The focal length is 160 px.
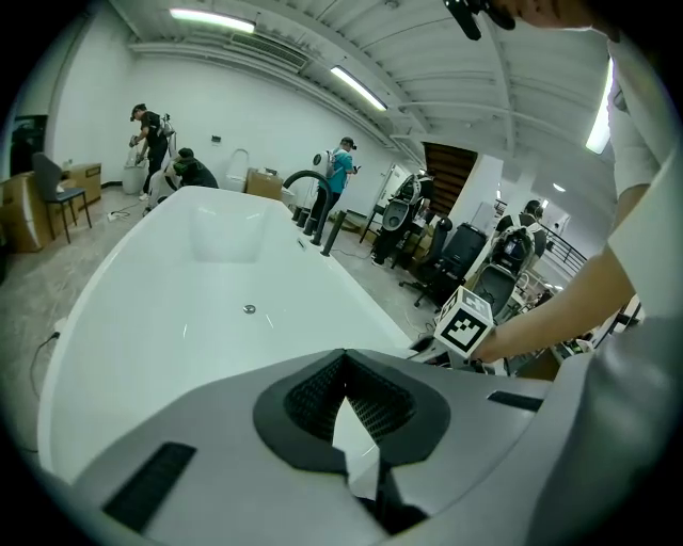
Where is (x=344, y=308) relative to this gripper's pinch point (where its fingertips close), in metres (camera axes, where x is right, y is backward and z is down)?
(-0.003, -0.392, 0.059)

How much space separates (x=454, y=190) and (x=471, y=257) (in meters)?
2.153

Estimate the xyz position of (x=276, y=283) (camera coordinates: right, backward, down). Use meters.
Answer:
(-0.369, -0.871, 0.056)

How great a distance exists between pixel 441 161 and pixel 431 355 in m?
4.536

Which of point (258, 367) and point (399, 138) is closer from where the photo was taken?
point (258, 367)

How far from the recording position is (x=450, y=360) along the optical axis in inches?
8.38

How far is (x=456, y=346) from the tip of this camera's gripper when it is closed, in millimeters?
192

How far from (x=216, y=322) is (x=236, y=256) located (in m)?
0.570

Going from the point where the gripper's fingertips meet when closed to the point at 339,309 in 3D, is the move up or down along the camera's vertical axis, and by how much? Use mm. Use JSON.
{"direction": "down", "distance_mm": 65}

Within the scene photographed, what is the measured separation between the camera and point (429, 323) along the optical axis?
165.5 cm

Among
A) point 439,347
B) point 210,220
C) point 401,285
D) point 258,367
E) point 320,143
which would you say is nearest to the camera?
point 439,347

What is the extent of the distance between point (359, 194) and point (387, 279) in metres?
3.085

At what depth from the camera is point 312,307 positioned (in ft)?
2.047

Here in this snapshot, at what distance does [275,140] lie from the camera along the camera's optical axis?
248.6cm

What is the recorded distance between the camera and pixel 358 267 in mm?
2179

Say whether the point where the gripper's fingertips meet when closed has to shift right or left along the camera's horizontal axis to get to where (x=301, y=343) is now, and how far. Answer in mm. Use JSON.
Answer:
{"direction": "left", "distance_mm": 184}

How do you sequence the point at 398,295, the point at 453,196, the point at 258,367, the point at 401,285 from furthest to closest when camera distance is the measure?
1. the point at 453,196
2. the point at 401,285
3. the point at 398,295
4. the point at 258,367

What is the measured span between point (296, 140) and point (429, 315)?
391.5 centimetres

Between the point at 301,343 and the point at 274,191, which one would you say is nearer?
the point at 301,343

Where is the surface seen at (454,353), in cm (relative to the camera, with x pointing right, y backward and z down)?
(17.5, -20.8, 12.6)

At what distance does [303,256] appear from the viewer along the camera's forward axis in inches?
27.83

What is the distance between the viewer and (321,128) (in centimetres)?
277.3

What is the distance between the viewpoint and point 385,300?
5.720ft

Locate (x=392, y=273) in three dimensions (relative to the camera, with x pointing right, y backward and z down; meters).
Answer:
(0.797, -2.524, 0.006)

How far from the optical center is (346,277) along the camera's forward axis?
0.559 meters

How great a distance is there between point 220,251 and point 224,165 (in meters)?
2.585

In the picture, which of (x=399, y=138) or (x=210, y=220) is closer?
(x=210, y=220)
